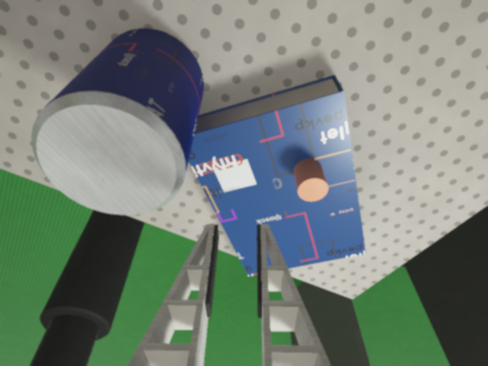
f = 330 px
> What distance is the cap from the robot's fingertips? [centimetres] Reply in plain English.
The separation between the fingertips and the cap measures 9.5 centimetres.
> how far do I still have to push forward to be even with the can
[centimetres] Reply in plain English.
Looking down the gripper's axis, the fingertips are behind the can by 1.7 centimetres.
> aligned with the can within 4 centimetres?
No.
> Is the gripper pointing at the book tightly enough, meaning within 2 centimetres?
No.
> how far is the book in front of gripper along the direction its pointing
[centimetres] Reply in plain English.
Along the gripper's pointing direction, the book lies ahead of the fingertips by 10.0 centimetres.
> Please report the distance between the fingertips and point (305, 273). [centimetres] Reply in plain English.
The gap between the jaw tips and point (305, 273) is about 26.2 centimetres.
